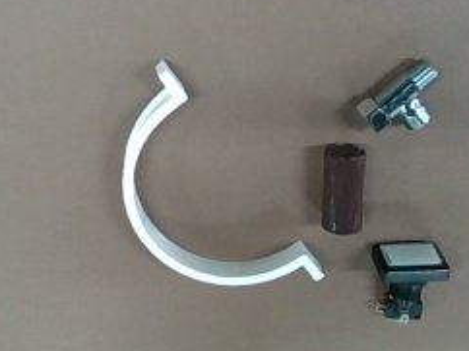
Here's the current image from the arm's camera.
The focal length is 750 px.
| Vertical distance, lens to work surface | 0.511 meters |
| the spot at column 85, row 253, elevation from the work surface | 0.000 meters |
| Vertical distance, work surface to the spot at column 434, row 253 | 0.018 meters |
